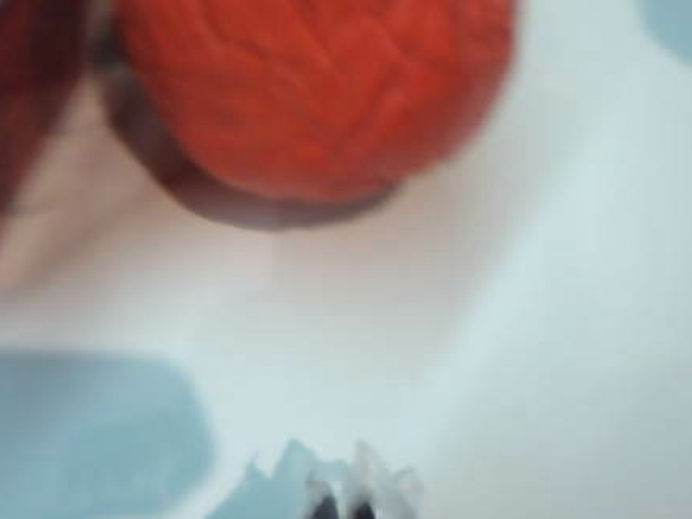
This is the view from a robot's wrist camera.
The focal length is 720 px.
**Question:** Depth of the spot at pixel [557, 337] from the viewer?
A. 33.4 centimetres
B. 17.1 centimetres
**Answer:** B. 17.1 centimetres

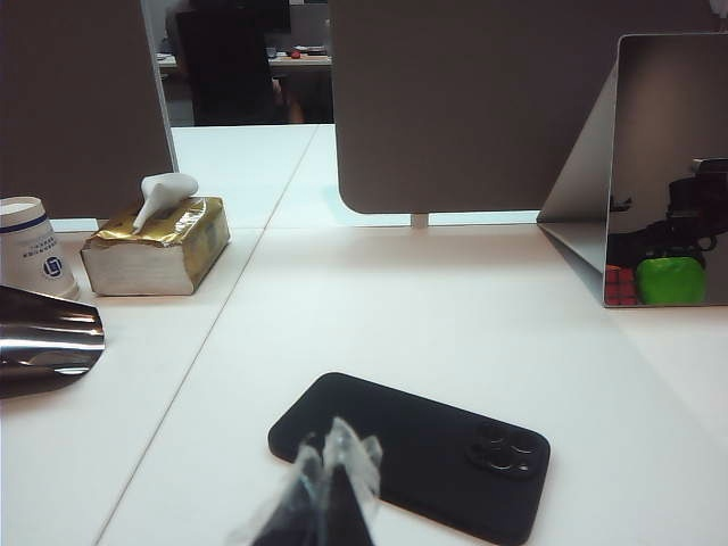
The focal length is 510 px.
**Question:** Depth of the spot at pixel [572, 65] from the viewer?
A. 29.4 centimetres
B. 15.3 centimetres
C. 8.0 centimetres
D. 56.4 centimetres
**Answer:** D. 56.4 centimetres

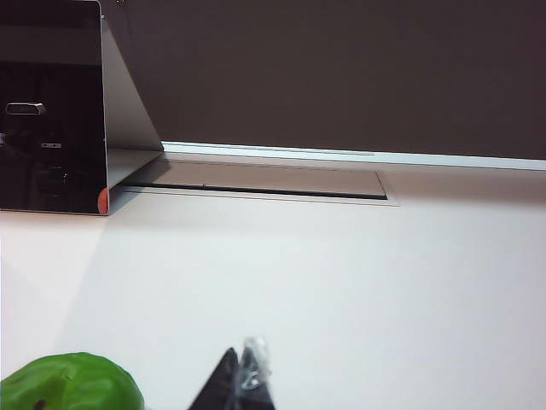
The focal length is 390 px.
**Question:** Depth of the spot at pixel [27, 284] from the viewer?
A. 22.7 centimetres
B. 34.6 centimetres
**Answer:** B. 34.6 centimetres

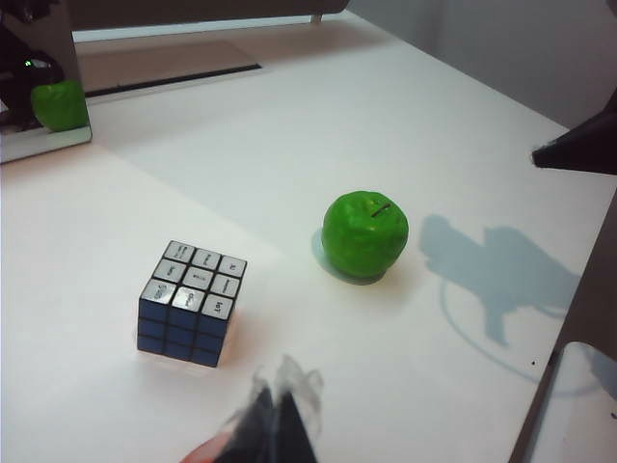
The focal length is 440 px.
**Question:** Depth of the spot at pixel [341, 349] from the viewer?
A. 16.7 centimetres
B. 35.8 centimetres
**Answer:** B. 35.8 centimetres

